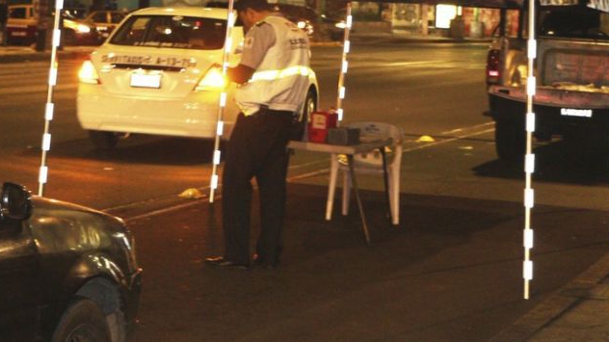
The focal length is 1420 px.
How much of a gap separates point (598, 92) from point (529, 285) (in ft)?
21.0

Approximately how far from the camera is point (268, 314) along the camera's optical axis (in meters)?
8.78

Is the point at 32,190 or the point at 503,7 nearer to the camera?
the point at 503,7

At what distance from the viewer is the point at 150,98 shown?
51.4ft

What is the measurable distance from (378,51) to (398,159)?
39.6 m

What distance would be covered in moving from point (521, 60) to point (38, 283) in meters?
11.2

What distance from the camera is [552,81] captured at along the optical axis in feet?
53.2

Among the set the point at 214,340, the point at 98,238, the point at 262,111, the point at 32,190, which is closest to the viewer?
the point at 98,238

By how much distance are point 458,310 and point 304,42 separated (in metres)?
2.19

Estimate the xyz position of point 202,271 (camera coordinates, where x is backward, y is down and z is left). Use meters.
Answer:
(-9.97, 0.70, 0.71)

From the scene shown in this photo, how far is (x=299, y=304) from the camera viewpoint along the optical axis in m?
9.09

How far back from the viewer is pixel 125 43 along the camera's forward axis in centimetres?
1640

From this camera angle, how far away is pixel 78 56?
136 feet

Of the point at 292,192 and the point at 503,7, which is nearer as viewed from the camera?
the point at 503,7

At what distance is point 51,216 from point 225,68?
605 centimetres

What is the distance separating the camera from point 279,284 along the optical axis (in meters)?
9.68

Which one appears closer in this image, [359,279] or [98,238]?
[98,238]

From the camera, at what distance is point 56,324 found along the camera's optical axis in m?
5.83

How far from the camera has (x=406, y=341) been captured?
8.28m

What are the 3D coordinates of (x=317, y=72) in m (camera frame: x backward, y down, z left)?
(-34.90, -2.42, -0.32)

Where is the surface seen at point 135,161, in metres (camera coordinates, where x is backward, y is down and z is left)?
(-15.99, -0.11, 1.91)

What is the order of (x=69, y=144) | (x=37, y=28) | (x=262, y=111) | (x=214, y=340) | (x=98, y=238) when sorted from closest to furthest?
1. (x=98, y=238)
2. (x=214, y=340)
3. (x=262, y=111)
4. (x=69, y=144)
5. (x=37, y=28)

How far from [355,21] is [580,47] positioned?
192ft
